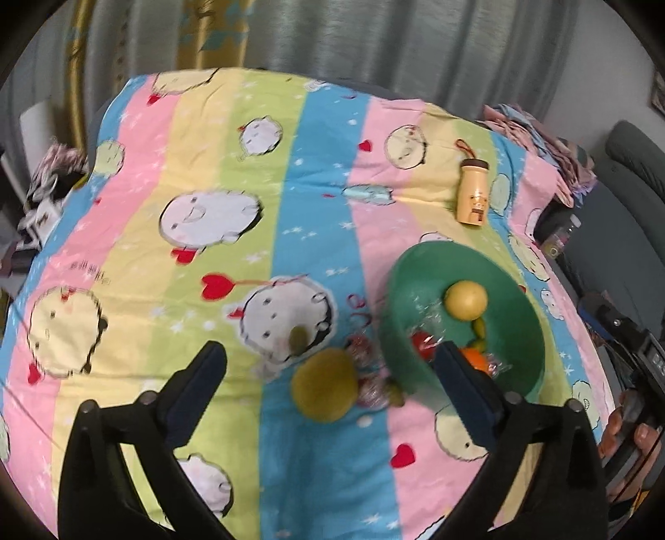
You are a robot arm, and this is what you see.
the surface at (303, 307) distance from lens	11.0 inches
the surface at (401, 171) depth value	17.9 inches
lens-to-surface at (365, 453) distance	7.3 inches
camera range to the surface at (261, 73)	14.4 inches
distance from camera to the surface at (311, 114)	15.6 inches
